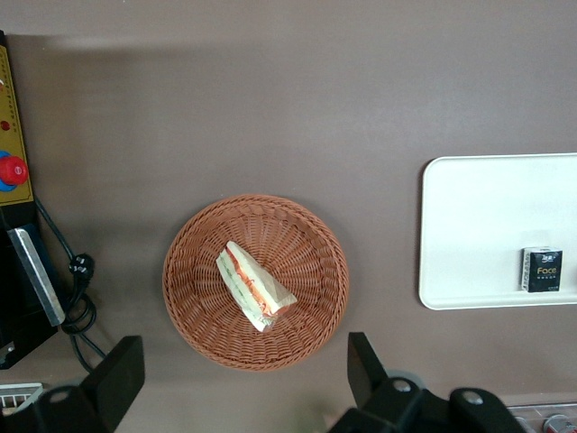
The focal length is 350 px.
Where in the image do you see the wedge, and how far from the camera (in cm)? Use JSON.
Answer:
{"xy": [254, 286], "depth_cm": 51.3}

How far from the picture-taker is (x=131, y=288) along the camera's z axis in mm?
606

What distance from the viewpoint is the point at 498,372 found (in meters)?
0.648

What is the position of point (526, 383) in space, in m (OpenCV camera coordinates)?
(0.442, 0.306, 0.654)

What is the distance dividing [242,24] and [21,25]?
33.5 centimetres

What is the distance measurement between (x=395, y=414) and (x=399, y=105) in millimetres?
547

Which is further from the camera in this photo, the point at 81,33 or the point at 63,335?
the point at 63,335

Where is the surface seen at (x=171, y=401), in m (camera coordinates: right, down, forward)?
(-0.221, 0.335, 0.645)

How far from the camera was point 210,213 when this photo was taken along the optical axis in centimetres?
53.8

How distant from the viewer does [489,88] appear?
1.838 feet

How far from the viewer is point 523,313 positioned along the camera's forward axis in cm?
62.9

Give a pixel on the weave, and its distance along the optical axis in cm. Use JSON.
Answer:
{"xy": [306, 234], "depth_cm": 57.3}

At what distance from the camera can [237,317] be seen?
0.611m

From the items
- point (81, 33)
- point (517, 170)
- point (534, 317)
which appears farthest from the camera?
point (534, 317)

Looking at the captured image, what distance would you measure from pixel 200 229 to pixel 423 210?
14.58 inches

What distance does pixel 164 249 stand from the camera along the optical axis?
0.595 m

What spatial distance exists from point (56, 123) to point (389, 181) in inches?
21.60

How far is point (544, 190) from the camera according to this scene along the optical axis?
1.936 feet
